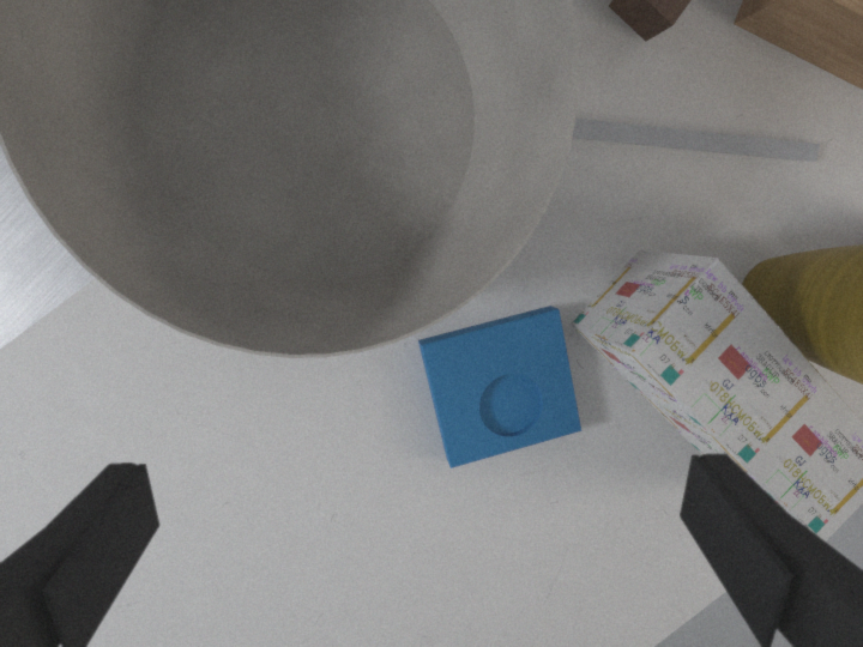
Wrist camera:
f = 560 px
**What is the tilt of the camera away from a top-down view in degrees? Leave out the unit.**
13

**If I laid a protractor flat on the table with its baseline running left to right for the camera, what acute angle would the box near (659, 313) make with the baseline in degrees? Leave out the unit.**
43

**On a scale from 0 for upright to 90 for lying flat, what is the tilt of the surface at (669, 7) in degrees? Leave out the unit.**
90

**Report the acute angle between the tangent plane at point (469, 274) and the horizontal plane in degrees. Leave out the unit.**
83

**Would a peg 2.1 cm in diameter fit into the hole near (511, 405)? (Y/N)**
Y

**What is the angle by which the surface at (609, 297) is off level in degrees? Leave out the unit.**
90

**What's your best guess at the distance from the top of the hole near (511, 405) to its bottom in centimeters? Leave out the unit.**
0.4

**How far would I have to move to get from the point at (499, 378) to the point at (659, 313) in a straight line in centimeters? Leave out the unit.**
7.9

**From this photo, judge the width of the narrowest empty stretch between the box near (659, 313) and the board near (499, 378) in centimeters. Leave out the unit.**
0.8

